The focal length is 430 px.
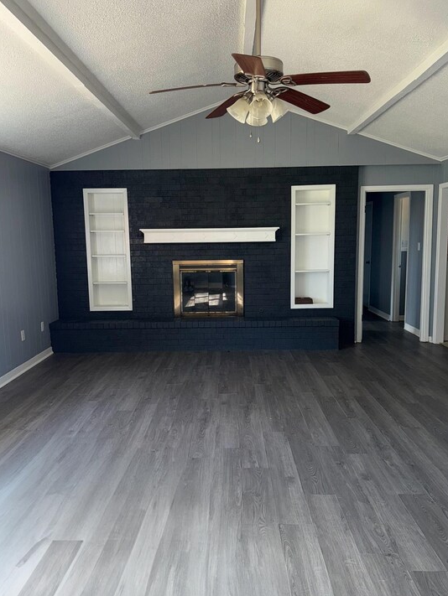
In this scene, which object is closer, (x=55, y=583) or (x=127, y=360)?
(x=55, y=583)

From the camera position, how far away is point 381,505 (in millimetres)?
2383

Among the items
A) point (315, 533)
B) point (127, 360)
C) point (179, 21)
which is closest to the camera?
point (315, 533)

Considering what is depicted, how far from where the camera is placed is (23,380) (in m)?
4.64

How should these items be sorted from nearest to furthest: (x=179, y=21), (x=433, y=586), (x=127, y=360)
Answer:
1. (x=433, y=586)
2. (x=179, y=21)
3. (x=127, y=360)

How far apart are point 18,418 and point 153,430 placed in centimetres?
123

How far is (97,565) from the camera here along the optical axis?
1961 millimetres

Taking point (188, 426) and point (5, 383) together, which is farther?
point (5, 383)

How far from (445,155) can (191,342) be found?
4.09m

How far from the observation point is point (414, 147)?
18.2ft

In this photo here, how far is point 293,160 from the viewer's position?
18.9 ft

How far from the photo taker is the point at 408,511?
2.32 m

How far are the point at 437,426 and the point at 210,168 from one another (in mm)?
4127

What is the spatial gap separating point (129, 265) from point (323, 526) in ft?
14.8

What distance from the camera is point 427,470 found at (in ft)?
8.96

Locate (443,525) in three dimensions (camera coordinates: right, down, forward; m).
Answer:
(1.14, 1.19, 2.20)

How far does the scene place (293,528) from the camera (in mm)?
2194

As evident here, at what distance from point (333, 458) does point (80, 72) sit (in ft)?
11.6

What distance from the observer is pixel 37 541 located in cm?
213

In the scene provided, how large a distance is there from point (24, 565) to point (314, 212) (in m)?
5.31

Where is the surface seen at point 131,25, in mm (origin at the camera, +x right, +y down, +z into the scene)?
(-655, -1927, 3040)

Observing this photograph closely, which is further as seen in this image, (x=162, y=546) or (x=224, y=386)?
(x=224, y=386)

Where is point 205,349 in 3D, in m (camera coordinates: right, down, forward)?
(-0.26, 0.70, 5.78)
